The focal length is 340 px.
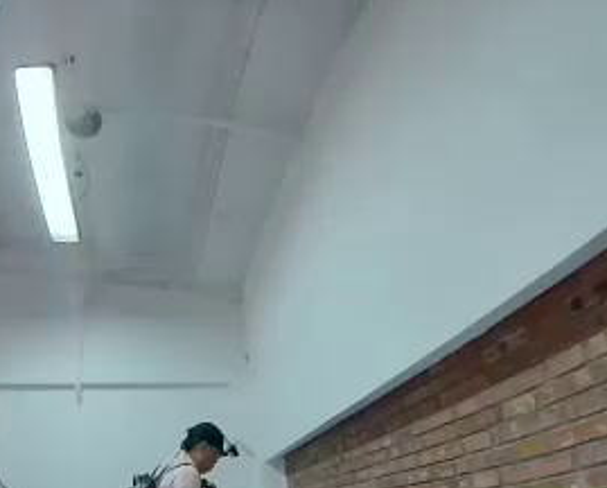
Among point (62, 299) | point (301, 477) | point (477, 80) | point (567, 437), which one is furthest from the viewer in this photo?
point (62, 299)

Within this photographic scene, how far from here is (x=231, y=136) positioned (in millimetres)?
2341

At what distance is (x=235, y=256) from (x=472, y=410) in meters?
2.56

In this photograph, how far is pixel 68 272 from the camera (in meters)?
2.95

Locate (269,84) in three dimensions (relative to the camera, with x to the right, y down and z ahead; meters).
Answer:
(-0.193, -0.949, 2.091)

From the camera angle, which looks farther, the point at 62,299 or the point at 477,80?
the point at 62,299

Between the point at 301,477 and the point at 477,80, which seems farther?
the point at 301,477

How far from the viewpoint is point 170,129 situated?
225.8 cm

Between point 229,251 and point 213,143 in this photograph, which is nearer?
point 213,143

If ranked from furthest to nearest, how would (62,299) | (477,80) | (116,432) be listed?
(62,299), (116,432), (477,80)

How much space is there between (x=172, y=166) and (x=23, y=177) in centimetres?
115.8

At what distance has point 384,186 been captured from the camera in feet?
4.44

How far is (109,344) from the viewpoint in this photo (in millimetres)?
2632

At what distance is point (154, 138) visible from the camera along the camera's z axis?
227.5 cm

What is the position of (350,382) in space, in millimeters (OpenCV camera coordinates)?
(203, 567, 1335)

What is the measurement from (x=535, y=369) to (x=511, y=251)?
32.0cm

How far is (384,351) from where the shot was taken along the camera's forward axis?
1167 millimetres

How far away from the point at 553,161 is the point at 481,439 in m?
0.78

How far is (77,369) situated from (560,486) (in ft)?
10.30

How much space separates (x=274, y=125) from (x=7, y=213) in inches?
88.21

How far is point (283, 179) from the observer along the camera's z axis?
2.61m

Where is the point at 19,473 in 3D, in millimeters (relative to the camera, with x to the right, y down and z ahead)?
(-2166, 1488, 1686)

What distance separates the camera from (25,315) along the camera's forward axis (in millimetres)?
2529
